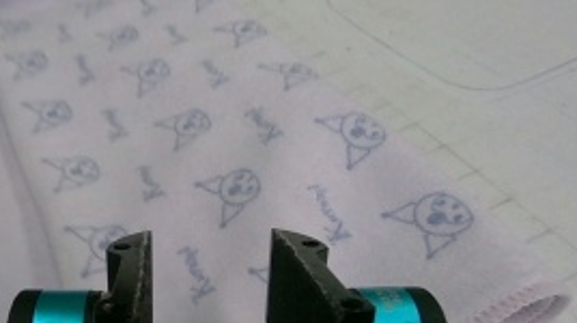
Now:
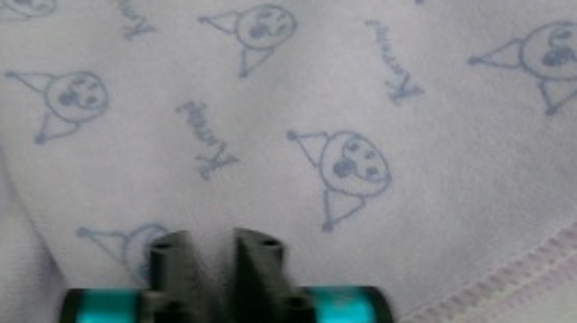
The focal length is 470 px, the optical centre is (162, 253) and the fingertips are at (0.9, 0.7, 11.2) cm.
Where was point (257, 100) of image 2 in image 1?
[231, 245]
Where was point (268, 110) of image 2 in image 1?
[237, 254]
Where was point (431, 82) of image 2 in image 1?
[357, 229]
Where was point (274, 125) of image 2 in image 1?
[241, 265]
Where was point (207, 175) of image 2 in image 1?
[197, 301]
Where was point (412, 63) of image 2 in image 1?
[343, 214]
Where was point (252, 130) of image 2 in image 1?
[226, 269]
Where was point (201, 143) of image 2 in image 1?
[193, 278]
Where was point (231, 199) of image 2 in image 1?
[211, 318]
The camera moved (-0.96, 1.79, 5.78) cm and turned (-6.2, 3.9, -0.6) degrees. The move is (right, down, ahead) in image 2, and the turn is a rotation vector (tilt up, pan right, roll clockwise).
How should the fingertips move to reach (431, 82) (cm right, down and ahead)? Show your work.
In image 1: (357, 229)
Lens distortion: small
Without the rotation = (357, 229) rotated by (6.2, -3.9, 0.6) degrees = (323, 181)
Shift in x = 323 - 431 = -108 px
Pixels from centre = 323 - 162 = 161 px
Depth = (focal length · move right - pixels from centre · move ahead) / shift = (470 · (-0.96) - 161 · 5.78) / (-108) = (-451.2 - 930.58) / (-108) = -1381.78 / (-108) = 12.8 cm
Right of the camera = (x - centre x) · depth / focal length = (431 - 162) · 12.8 / 470 = 7.3 cm
Down from the camera = (y - centre y) · depth / focal length = (82 - 253) · 12.8 / 470 = -4.7 cm
From the fingertips = (right, down, depth) - fingertips = (7.3, -4.7, 12.8) - (0.9, 0.7, 11.2) = (6.4, -5.4, 1.6) cm
Would closing now pinch that exact spot? no
